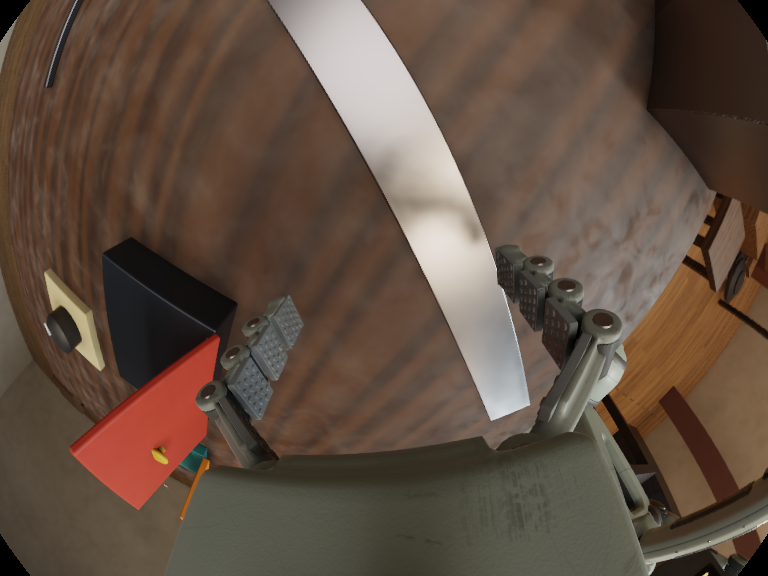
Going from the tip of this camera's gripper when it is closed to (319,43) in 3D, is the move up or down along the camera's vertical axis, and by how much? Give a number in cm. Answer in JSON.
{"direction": "up", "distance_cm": 14.5}

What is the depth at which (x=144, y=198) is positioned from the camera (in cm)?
15.7

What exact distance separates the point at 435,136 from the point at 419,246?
0.071 meters

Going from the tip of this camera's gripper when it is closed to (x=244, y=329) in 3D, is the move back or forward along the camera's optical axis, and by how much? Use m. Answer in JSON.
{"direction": "back", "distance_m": 0.024}

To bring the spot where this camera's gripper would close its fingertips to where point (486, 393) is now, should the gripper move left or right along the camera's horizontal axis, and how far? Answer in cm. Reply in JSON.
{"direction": "right", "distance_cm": 9.6}

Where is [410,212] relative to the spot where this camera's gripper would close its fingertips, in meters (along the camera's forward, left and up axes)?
(0.015, -0.011, 0.047)

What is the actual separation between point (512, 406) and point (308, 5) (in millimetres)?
387

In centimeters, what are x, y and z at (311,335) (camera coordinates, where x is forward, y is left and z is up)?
(21.5, 5.9, -3.8)

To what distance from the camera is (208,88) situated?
12.4cm

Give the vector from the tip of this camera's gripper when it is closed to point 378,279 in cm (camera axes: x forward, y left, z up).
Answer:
(4.1, 0.9, 0.6)

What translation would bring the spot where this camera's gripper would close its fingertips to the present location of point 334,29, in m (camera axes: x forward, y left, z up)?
(-0.040, 0.034, 0.153)

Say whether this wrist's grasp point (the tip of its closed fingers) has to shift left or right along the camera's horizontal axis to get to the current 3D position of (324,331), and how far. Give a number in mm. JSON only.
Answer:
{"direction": "left", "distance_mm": 52}

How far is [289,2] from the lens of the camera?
0.096 m

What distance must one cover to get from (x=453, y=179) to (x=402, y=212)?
0.038 meters

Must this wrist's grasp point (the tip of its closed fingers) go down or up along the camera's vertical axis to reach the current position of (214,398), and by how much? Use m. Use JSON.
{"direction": "down", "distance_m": 0.041}

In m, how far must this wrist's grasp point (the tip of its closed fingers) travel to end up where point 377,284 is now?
0.044

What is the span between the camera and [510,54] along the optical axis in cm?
11.5

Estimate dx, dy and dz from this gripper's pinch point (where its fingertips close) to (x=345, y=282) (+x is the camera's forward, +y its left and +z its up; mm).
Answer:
(42, 32, 4)

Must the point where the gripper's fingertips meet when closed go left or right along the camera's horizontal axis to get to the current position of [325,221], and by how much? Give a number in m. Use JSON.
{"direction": "left", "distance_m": 0.043}

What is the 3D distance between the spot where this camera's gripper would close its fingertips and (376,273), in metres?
0.041
